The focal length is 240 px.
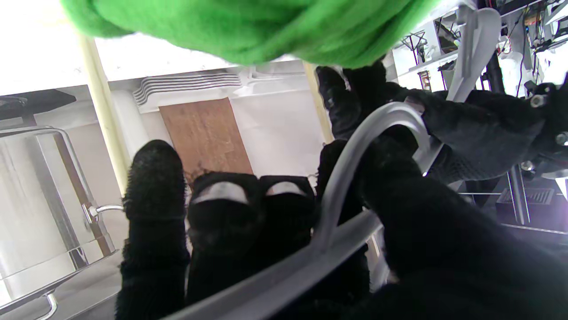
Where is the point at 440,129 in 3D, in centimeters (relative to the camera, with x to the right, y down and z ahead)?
(10.9, -2.3, 16.1)

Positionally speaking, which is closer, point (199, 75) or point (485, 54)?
point (485, 54)

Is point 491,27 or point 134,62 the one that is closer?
point 491,27

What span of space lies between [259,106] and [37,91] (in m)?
0.42

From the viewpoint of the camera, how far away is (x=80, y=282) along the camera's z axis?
36.7 cm

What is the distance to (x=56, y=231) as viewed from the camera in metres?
0.36

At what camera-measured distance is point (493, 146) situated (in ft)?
0.53

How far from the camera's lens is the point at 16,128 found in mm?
363

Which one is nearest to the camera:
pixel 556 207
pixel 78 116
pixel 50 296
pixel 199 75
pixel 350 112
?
pixel 350 112

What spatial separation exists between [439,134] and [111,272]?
0.48 m

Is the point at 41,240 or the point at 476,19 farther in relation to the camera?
the point at 41,240

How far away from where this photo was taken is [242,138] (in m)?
0.58

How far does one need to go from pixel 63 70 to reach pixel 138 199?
1.257 ft

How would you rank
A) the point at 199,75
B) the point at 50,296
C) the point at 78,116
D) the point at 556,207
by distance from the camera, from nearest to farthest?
the point at 50,296, the point at 78,116, the point at 199,75, the point at 556,207

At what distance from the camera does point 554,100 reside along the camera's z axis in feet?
0.56

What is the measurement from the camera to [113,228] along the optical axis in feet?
1.32

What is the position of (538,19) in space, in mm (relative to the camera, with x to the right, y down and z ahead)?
(2339, -1291, 2112)

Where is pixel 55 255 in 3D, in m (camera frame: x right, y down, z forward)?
(-0.333, 0.138, 0.358)

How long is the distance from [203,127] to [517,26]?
3111 millimetres

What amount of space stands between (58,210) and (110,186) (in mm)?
75

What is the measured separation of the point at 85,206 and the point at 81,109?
0.17 metres

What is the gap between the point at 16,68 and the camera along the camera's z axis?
0.28 m

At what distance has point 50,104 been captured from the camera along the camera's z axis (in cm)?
38.5
